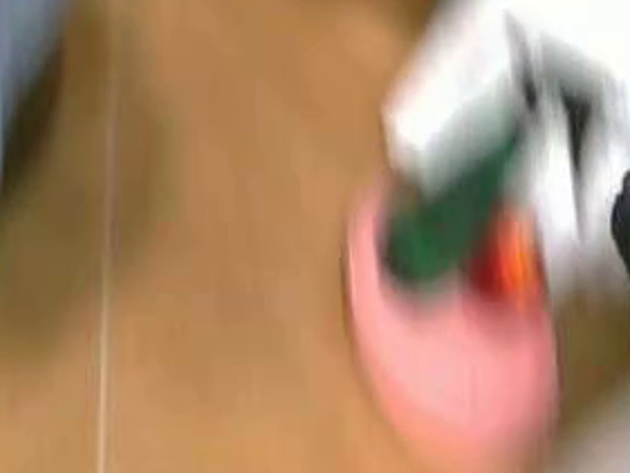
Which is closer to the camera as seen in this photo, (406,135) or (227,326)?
(227,326)

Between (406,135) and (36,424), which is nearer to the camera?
(36,424)

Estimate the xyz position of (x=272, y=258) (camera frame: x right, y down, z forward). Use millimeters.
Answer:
(-40, 14, 633)

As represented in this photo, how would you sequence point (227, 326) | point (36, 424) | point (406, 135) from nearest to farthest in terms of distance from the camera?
1. point (36, 424)
2. point (227, 326)
3. point (406, 135)

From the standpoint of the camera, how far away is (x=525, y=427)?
65.5 cm

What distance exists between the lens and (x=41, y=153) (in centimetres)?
57.4

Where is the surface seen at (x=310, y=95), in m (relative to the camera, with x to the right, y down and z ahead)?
(-0.007, -0.109, 0.740)

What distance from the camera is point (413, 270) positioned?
65.0cm

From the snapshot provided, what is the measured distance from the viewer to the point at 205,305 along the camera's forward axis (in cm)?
58.4

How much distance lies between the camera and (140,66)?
2.161ft

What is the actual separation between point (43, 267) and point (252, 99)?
25.2 centimetres

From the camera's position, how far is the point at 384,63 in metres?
0.81

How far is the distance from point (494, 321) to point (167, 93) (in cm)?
34.6

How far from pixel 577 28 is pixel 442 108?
0.437 ft

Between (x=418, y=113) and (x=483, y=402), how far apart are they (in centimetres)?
21.3

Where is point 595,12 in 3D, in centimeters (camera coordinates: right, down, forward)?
(22.4, -13.7, 61.2)

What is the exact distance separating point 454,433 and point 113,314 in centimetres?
29.2

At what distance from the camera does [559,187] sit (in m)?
0.63

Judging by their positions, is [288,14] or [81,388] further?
[288,14]

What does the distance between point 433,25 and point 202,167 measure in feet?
1.09

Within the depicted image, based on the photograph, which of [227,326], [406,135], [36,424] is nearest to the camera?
[36,424]

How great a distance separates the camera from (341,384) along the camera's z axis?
613mm

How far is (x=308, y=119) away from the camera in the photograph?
723mm
